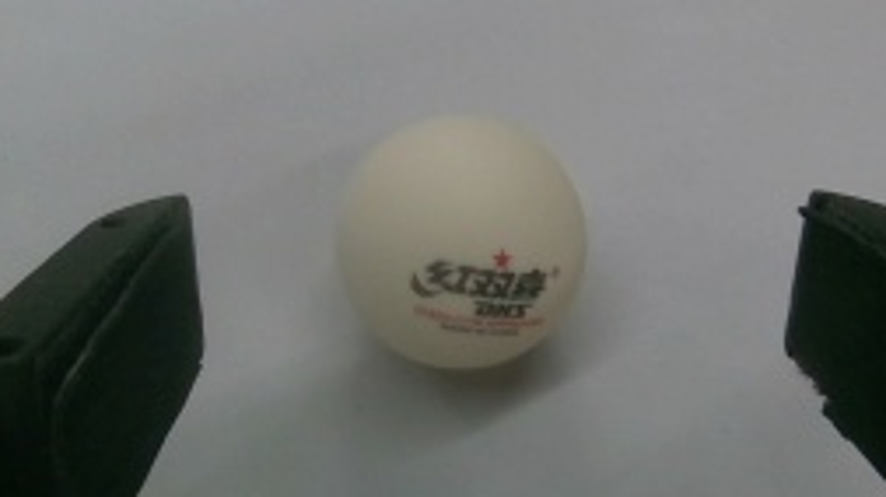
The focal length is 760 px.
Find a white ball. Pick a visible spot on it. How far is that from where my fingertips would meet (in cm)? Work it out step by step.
Where the fingertips would meet: pixel (485, 239), depth ≈ 11.4 cm
White ball: pixel (464, 215), depth ≈ 10.5 cm
Ahead = object depth - fingertip depth = 10.5 - 11.4 = -0.9 cm
Right of the fingertips ≈ -0.4 cm
Down from the fingertips ≈ -0.4 cm
Distance = sqrt(ahead^2 + right^2 + down^2) = sqrt((-0.9)^2 + (-0.4)^2 + (-0.4)^2) = 1.1 cm
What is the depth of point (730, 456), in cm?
12.7
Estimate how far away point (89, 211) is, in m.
0.14
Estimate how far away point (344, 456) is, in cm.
12.2
